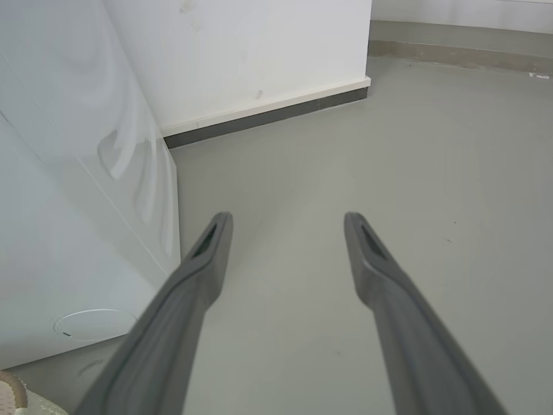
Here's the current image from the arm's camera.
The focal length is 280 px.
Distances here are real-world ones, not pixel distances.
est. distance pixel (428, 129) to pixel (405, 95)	220 mm
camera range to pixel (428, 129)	845 mm
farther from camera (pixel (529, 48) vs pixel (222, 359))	pixel (529, 48)
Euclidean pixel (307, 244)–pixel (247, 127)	503 mm
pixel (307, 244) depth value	628 mm
